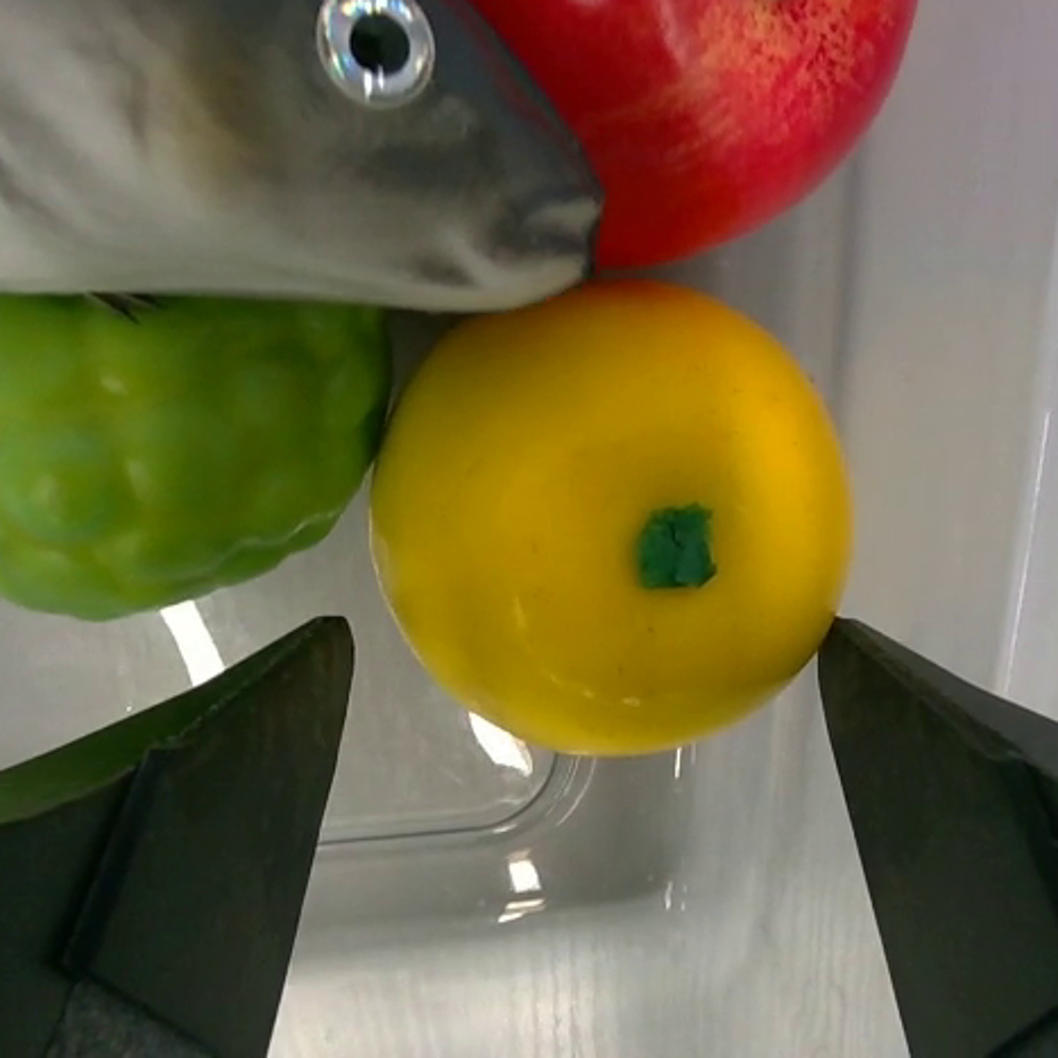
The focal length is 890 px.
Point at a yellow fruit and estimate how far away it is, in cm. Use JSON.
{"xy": [599, 445], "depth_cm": 11.9}
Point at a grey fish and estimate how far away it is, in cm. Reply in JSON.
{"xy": [282, 134], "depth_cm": 7.5}
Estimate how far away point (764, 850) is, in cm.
23.2
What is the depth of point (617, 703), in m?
0.125
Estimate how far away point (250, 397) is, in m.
0.118
